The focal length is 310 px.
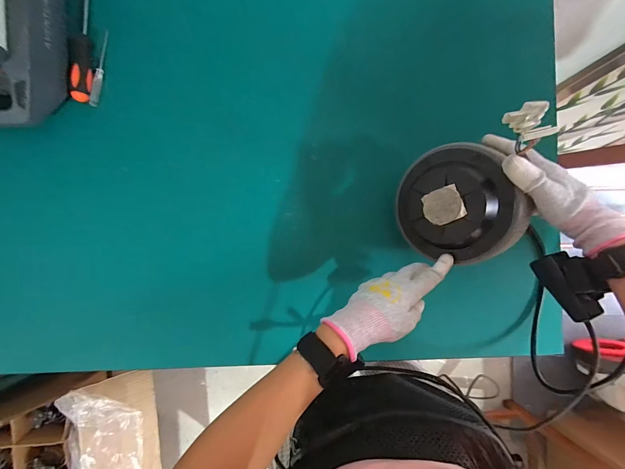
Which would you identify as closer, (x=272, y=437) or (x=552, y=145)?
(x=272, y=437)

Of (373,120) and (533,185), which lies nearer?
(533,185)

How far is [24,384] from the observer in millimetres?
698

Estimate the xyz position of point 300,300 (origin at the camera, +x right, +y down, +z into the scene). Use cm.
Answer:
(-1.7, 10.0, 46.1)

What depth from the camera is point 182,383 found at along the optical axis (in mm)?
1141

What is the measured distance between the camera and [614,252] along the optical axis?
28.6cm

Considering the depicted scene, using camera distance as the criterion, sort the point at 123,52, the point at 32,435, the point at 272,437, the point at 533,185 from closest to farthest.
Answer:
1. the point at 272,437
2. the point at 533,185
3. the point at 123,52
4. the point at 32,435

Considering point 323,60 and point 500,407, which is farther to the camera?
point 500,407

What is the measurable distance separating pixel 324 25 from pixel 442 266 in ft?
1.334

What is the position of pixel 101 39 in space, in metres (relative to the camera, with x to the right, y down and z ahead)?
(-0.305, -0.282, 0.446)

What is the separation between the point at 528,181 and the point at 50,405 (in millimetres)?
1107

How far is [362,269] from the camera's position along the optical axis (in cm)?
46.0

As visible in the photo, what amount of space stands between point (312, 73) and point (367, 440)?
1.617 ft

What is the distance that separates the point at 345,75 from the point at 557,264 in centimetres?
38.9

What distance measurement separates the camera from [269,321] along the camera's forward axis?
0.456 meters

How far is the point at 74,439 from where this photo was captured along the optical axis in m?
0.753

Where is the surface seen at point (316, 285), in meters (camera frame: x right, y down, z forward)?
(0.006, 0.077, 0.465)

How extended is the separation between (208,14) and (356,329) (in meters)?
0.491

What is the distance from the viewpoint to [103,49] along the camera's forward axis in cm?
44.8

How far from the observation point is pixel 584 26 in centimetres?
62.8

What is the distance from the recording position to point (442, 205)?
35.7cm

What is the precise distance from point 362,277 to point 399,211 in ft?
0.368

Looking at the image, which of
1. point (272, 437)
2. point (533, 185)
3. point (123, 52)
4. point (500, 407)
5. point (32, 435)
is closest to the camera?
point (272, 437)
